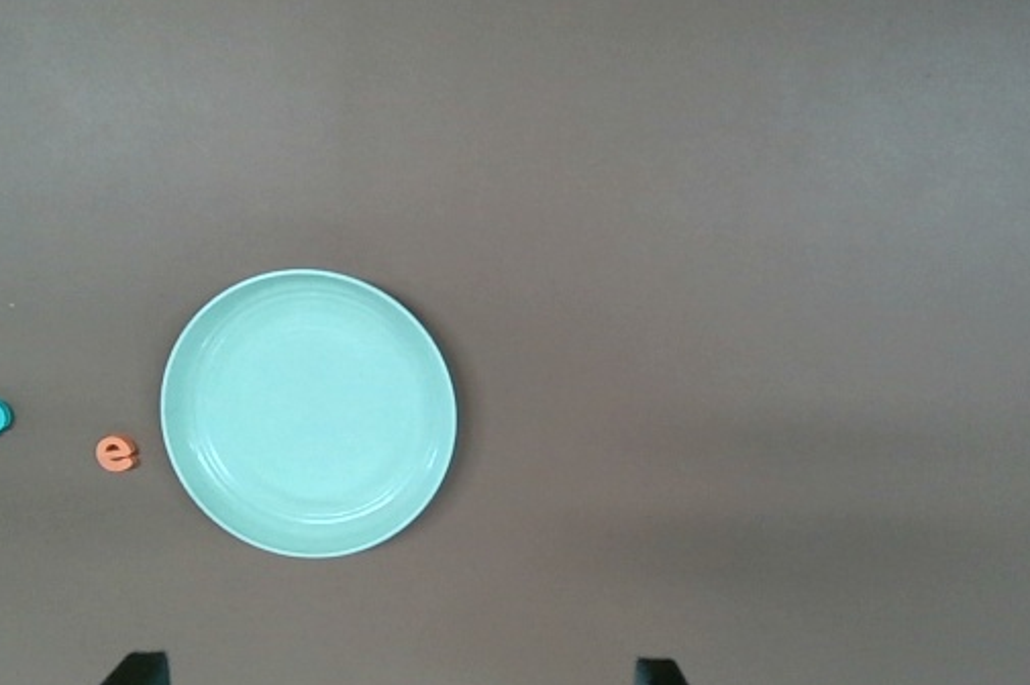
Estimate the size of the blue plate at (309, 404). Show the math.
Real size ≈ 19.8 cm
Edges: (203, 308), (414, 518)
Apparent size = √((414 − 203)² + (518 − 308)²) = 298 px
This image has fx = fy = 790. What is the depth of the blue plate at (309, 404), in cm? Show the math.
Distance from the camera = focal length × real size / apparent size = 790 × 19.8 / 298 = 52.5 cm
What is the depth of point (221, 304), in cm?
51.4
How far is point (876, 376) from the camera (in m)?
0.533
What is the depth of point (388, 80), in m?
0.504
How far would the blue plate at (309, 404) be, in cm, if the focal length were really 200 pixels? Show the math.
Distance from the camera = focal length × real size / apparent size = 200 × 19.8 / 298 = 13.3 cm
